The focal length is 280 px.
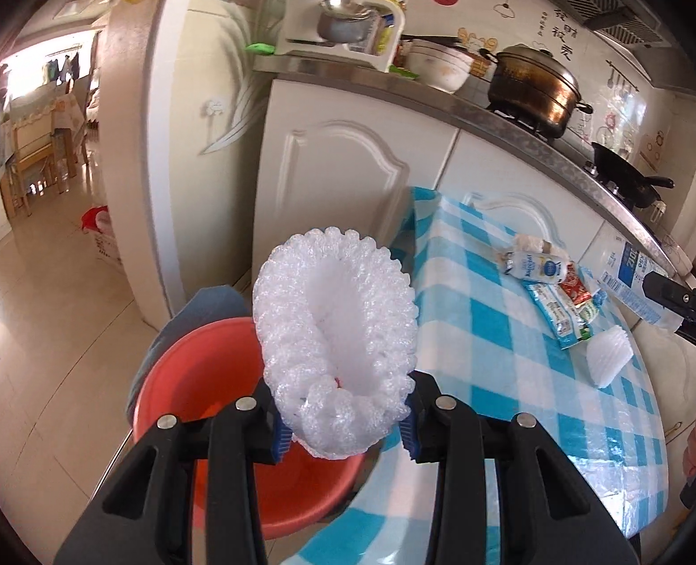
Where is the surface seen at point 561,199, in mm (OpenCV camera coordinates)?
(458, -177, 435)

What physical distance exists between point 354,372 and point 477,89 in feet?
3.511

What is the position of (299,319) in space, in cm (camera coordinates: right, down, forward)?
(-1.7, 1.3, 9.2)

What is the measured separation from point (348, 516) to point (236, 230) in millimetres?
800

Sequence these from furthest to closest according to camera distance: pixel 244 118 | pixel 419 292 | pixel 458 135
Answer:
1. pixel 244 118
2. pixel 458 135
3. pixel 419 292

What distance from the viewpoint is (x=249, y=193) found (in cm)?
75.4

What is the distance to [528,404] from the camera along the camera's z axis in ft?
0.609

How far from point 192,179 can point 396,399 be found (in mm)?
623

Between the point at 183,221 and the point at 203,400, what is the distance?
42.2cm

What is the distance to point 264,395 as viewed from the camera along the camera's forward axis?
0.267 feet

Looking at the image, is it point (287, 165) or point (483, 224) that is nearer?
point (483, 224)

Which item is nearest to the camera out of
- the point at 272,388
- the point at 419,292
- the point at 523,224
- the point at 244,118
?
the point at 272,388

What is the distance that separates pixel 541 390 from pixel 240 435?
0.265 m

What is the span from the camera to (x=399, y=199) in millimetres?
557

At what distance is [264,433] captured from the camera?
6.7 cm

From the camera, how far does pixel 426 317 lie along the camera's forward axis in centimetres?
24.9

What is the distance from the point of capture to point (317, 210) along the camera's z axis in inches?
24.78

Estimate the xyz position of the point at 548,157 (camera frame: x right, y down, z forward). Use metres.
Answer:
(0.384, -0.240, 0.378)

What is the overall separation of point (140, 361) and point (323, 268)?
0.881 meters

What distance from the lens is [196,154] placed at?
1.577 ft

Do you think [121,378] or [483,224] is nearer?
[483,224]

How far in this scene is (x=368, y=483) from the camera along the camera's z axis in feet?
0.521

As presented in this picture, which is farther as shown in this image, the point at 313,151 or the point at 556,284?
the point at 313,151
